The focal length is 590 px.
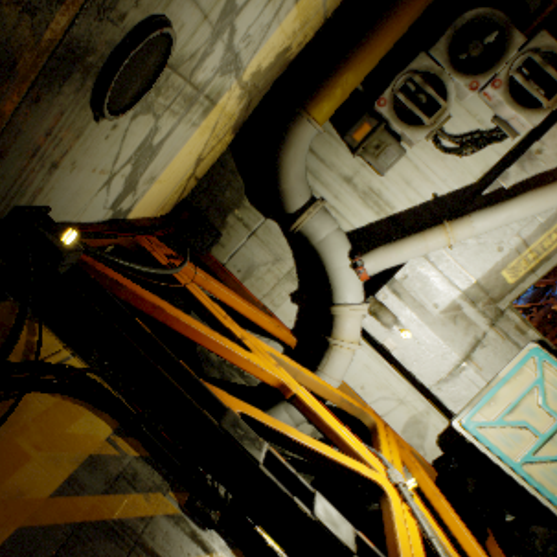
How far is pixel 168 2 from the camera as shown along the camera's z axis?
4360 millimetres

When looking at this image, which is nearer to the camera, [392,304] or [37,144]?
[37,144]

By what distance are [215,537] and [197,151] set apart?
5.75 m

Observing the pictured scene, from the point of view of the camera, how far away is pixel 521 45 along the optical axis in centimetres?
840

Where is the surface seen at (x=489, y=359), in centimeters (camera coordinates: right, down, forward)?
(298, 126, 922)

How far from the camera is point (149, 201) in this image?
7818 mm

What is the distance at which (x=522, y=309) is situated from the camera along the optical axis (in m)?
16.1

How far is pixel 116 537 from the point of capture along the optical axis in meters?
2.64

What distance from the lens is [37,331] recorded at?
3.60 m

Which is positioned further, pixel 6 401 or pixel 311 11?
pixel 311 11

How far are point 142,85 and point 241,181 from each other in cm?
469

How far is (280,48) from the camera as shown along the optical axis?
25.7 feet

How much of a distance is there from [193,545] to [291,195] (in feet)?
20.5

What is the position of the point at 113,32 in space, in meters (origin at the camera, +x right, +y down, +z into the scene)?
(-1.10, -1.56, 3.96)

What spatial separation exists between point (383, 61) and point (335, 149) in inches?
49.4

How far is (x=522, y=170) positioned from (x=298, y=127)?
2994 millimetres

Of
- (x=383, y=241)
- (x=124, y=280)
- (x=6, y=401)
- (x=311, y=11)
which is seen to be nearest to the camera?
(x=6, y=401)

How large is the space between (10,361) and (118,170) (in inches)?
130

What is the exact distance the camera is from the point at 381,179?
930 cm

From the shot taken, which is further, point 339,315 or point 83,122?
point 339,315

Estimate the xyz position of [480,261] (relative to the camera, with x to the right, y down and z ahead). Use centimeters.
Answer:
(270, -14, 902)

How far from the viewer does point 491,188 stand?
891 centimetres

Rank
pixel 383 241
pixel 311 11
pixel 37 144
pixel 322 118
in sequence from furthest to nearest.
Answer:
pixel 383 241, pixel 322 118, pixel 311 11, pixel 37 144
